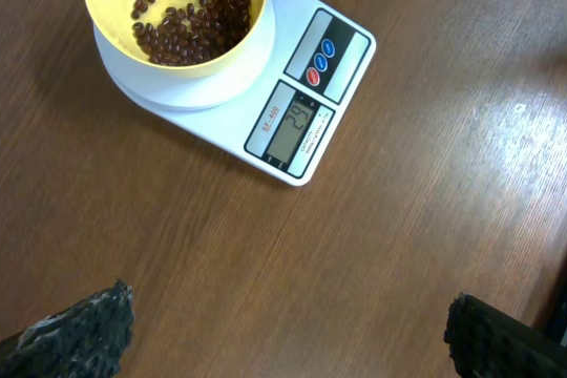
- finger alignment to the bowl at pixel (x=223, y=65) (inches): left: 2.0, up: 1.8
- estimated depth of the bowl at pixel (x=223, y=65) (inches): 9.5
